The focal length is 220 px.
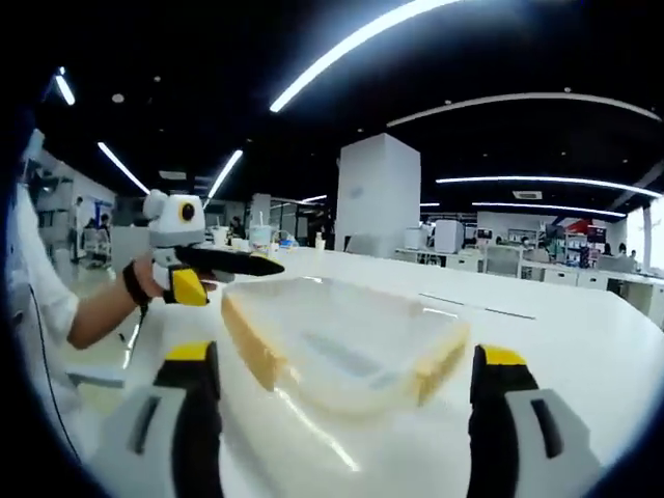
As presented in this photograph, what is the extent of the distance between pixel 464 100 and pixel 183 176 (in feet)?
21.65

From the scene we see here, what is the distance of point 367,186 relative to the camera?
3264 mm

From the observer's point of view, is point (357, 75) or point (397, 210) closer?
point (357, 75)

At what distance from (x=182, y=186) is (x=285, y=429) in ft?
22.49

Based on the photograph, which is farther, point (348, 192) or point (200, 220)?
point (348, 192)

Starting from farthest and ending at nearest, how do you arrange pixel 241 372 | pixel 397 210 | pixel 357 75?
1. pixel 397 210
2. pixel 357 75
3. pixel 241 372

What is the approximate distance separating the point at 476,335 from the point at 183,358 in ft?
1.13

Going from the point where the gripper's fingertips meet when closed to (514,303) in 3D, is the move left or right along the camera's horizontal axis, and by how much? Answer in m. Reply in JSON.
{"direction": "right", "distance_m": 0.407}

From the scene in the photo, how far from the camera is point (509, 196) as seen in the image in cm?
447.0

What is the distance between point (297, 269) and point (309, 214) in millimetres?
4468

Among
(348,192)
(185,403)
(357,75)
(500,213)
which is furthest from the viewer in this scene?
(500,213)

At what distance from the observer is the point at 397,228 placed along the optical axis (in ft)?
10.40

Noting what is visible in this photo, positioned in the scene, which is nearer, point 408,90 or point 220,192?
point 408,90

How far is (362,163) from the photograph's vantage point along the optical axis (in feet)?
10.97

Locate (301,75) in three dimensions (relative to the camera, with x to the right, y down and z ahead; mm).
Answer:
(-452, -1900, 1735)

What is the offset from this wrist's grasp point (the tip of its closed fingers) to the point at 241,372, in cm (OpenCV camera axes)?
(-11.0, 6.0, 4.2)

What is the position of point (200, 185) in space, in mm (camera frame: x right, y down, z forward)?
(-4013, -1895, 4976)

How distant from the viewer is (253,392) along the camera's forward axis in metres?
0.14

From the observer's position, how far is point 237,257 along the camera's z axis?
250 mm

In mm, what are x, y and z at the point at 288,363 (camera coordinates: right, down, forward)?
(-23, 46, 81)

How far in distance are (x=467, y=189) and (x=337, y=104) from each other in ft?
12.91

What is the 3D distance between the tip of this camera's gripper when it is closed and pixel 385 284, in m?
0.50

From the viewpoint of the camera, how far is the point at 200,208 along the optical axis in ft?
0.77

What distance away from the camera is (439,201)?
5.09 metres

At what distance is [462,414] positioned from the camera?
120 millimetres

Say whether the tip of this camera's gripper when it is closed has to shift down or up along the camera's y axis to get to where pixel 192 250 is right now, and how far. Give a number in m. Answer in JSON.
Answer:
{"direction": "up", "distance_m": 0.058}

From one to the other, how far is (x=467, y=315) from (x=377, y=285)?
28.0 cm
